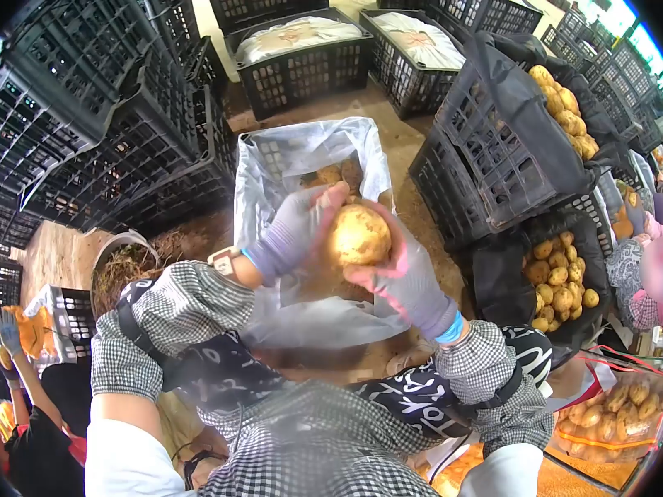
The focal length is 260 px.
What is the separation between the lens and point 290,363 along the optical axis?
739 millimetres

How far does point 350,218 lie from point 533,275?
0.715m

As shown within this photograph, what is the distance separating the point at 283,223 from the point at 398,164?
0.726 metres

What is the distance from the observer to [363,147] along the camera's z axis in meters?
0.602

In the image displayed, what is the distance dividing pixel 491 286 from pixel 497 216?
17.0cm

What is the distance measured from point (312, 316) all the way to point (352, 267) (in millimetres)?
370

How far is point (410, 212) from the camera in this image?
0.829 meters

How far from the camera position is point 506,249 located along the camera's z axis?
516 mm

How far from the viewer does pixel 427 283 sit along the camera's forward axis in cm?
26.5

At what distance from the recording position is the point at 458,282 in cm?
77.3

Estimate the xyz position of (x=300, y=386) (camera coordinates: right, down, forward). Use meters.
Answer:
(-0.056, 0.255, 0.422)

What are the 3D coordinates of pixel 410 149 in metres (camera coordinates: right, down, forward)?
(0.309, -0.386, 0.910)

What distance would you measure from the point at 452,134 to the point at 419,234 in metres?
0.359

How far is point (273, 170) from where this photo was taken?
29.78 inches

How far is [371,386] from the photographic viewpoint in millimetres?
462

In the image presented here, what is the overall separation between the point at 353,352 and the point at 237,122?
3.287ft

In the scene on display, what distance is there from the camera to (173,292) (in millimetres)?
231

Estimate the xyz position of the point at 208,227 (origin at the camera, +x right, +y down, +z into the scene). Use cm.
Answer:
(-43.5, -7.8, 83.2)
